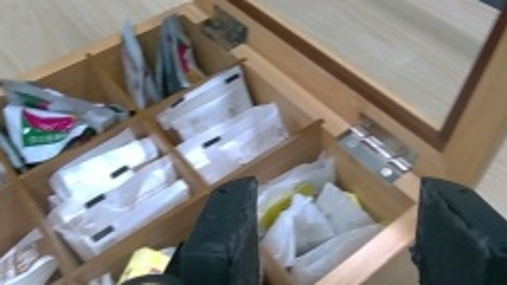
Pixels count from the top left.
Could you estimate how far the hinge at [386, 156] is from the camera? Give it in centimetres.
22.8 cm.
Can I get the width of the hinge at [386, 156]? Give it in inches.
0.8 in.
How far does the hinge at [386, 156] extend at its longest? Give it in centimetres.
3.6 cm.
